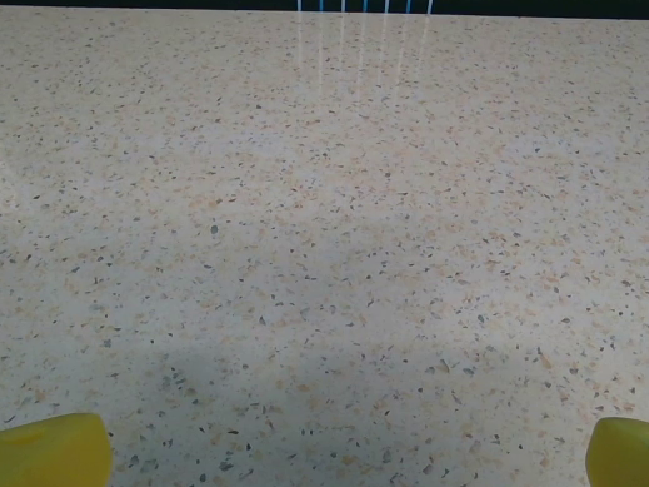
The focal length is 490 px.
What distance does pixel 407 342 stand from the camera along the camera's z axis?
0.19m

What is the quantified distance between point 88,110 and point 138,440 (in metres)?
0.21

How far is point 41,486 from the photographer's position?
0.07 meters

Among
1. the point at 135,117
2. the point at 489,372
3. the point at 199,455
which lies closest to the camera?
the point at 199,455

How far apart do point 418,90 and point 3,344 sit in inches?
10.51

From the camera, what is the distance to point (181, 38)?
0.37 m

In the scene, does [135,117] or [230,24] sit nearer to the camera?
[135,117]

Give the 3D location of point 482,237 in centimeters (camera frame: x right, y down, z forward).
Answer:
(7.6, -0.3, 23.2)

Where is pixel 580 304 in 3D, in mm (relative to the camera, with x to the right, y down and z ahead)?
(111, 26, 205)

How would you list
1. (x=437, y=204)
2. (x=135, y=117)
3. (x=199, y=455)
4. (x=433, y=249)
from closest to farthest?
(x=199, y=455)
(x=433, y=249)
(x=437, y=204)
(x=135, y=117)

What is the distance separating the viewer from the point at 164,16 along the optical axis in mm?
393

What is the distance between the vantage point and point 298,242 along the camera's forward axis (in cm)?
22.8

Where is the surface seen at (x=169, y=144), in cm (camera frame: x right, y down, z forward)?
(-8.7, -5.5, 27.8)

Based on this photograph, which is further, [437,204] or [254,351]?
[437,204]

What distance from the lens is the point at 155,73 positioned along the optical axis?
0.33 metres

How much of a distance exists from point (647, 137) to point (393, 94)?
0.518 ft

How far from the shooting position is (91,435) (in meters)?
0.09

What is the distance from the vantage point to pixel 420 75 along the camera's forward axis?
1.099 ft

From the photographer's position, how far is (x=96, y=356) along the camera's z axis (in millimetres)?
187

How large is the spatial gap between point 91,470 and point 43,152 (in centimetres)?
23.3

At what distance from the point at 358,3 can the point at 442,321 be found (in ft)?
1.07
